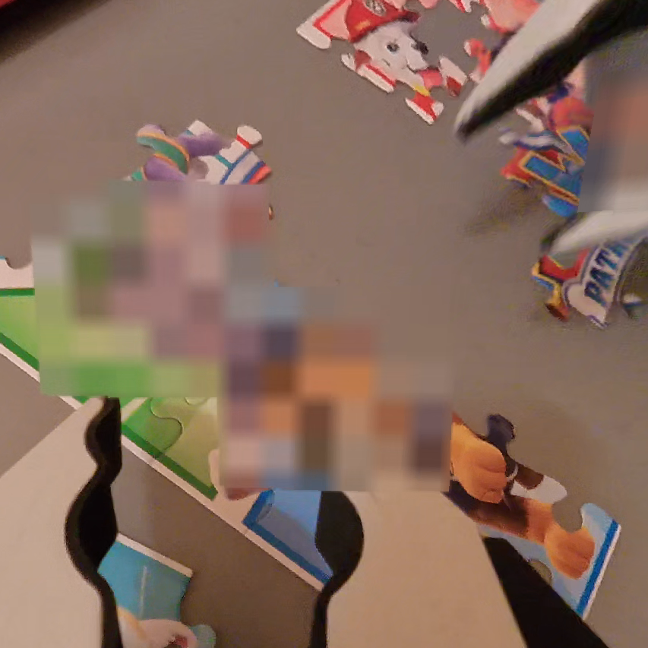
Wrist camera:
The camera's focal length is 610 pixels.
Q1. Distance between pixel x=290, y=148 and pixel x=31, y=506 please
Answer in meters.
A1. 0.186 meters

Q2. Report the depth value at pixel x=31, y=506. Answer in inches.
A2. 3.5 inches

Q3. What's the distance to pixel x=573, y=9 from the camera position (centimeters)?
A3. 17.0 centimeters

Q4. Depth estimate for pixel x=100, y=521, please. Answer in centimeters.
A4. 9.5 centimeters

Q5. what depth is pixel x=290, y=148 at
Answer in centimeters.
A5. 24.9 centimeters

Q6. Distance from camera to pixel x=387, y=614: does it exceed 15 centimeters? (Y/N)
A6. N

